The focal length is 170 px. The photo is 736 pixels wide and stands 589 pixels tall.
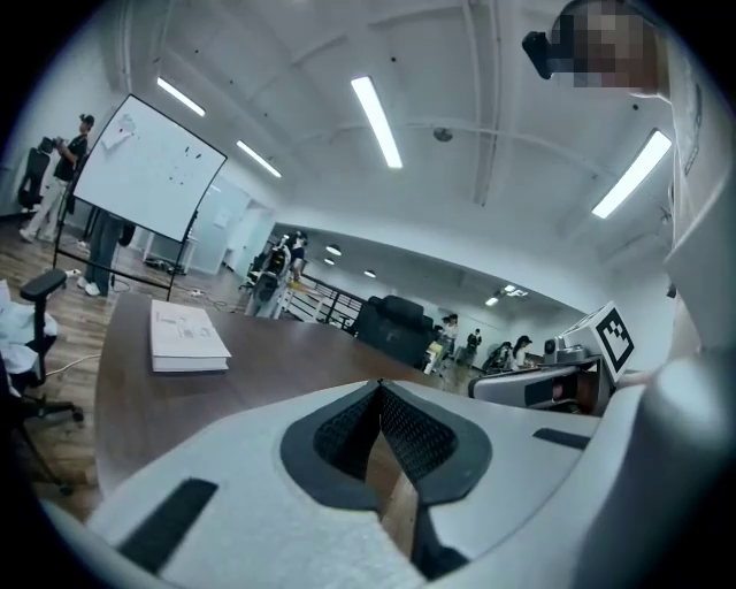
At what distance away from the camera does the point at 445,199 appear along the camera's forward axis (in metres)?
2.853

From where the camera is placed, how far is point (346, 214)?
11.848ft

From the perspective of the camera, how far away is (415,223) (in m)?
3.019

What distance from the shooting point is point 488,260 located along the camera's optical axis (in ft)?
8.181

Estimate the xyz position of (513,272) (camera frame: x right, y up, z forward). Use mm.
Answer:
(2202, 375, 2318)

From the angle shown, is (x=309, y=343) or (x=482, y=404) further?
(x=309, y=343)

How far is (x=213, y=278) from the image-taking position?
3.136 metres

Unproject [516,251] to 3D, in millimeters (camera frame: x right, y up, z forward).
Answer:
(2324, 726, 2331)

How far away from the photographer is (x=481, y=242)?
8.422ft

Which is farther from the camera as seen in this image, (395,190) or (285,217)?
(285,217)

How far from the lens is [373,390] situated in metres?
0.097

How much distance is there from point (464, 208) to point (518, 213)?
0.985m

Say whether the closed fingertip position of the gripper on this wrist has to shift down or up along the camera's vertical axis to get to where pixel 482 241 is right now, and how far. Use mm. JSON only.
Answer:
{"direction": "up", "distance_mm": 967}

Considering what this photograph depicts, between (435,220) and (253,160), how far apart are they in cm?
455.9

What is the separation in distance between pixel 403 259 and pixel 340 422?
516.1 centimetres

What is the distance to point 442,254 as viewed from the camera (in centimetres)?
277.8

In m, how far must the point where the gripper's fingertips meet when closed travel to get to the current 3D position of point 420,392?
0.028

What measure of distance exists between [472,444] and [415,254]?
3170 millimetres

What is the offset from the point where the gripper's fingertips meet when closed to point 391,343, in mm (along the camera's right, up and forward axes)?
(107, -271, 1038)

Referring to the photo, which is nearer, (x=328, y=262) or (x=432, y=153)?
(x=432, y=153)

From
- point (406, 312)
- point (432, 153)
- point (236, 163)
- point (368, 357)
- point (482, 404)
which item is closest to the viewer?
point (482, 404)

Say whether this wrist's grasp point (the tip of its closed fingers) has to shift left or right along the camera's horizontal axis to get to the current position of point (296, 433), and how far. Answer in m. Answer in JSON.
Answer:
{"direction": "left", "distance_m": 0.037}

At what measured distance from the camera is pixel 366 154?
2863 mm

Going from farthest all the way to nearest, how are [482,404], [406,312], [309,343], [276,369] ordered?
[406,312]
[309,343]
[276,369]
[482,404]

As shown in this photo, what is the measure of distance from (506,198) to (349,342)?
10.781ft

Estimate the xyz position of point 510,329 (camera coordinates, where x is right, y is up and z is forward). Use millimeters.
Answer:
(3708, -932, 4017)

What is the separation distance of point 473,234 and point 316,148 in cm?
371.3
